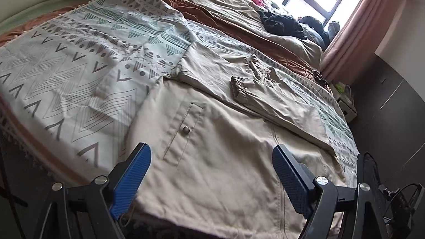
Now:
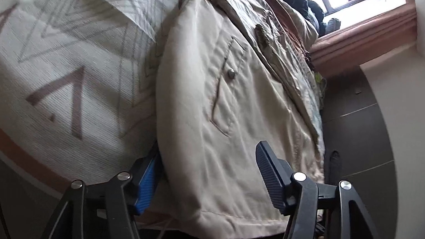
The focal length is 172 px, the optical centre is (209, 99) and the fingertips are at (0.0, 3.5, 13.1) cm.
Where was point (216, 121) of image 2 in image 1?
[167, 159]
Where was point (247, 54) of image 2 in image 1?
[205, 111]
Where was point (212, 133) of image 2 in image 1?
[162, 166]
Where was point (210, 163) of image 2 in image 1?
[156, 180]
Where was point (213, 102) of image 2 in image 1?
[166, 149]
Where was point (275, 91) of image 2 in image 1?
[241, 130]
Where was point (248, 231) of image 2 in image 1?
[184, 221]
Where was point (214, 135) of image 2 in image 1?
[164, 166]
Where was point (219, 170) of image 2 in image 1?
[163, 185]
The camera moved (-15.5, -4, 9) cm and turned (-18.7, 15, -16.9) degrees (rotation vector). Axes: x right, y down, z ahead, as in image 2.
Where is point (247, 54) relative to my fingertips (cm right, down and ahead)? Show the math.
In image 1: (205, 111)
Lens distortion: small
With the camera's turn undone = (205, 111) rotated by (18.7, -15, 16.9) degrees = (163, 45)
Shift in x = 163 - 247 = -84 px
Pixels from centre = 163 - 209 = -46 px
Depth = (focal length * move right - pixels from centre * move ahead) / shift = (172 * (-15.5) - (-46) * 9) / (-84) = (-2666 - (-414)) / (-84) = -2252 / (-84) = 26.8 cm
Right of the camera ~ 6.2 cm
Down from the camera ~ -7.4 cm
From the fingertips = (right, down, depth) - fingertips = (6.2, -7.4, 26.8) - (0.0, 3.5, 13.1) = (6.2, -10.9, 13.7) cm
Between the fingers? no
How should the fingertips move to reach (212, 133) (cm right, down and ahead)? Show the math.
In image 1: (162, 166)
Lens distortion: too large to triangulate
Depth ~ 14.4 cm
Right of the camera = (x - centre x) * depth / focal length = (212 - 209) * 14.4 / 172 = 0.3 cm
Down from the camera = (y - centre y) * depth / focal length = (133 - 99) * 14.4 / 172 = 2.8 cm
From the fingertips = (right, down, depth) - fingertips = (0.3, 2.8, 14.4) - (0.0, 3.5, 13.1) = (0.3, -0.7, 1.3) cm
Between the fingers? maybe
